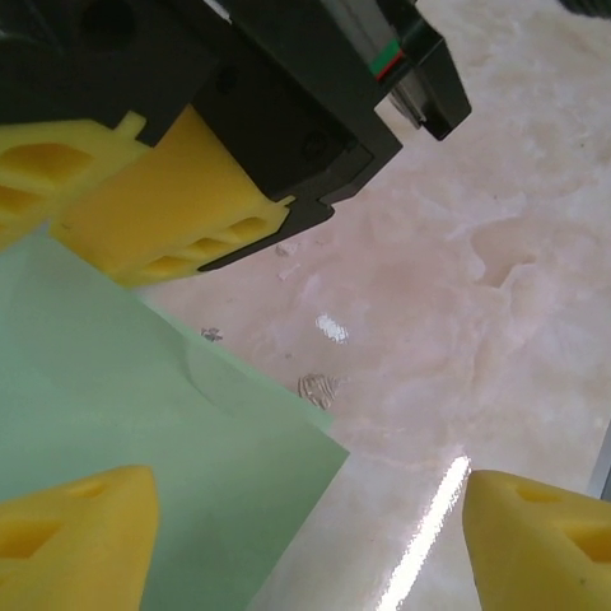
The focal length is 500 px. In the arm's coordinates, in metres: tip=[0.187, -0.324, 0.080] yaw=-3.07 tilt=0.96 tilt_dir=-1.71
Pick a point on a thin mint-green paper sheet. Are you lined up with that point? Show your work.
Thin mint-green paper sheet: at (3, 334)
Spot straight below the gripper: (244, 520)
Gap right in the picture ~ -0.071 m
Gap up in the picture ~ 0.040 m
Picture right, in the arm's axes = (cos(yaw), sin(yaw)) = (cos(-3.07), sin(-3.07)) = (-0.997, -0.072)
Picture up, in the arm's axes = (-sin(yaw), cos(yaw)) = (0.072, -0.997)
Move = gap right * picture right + gap up * picture up = -0.071 * (-0.997, -0.072) + 0.040 * (0.072, -0.997) = (0.074, -0.035) m
Target = tip + move = (0.187, -0.324) + (0.074, -0.035) = (0.261, -0.359) m
Length of the move = sqrt(0.074**2 + (-0.035)**2) = 0.082 m
Lined up (within 0.02 m)? 0.082 >= 0.02, so no
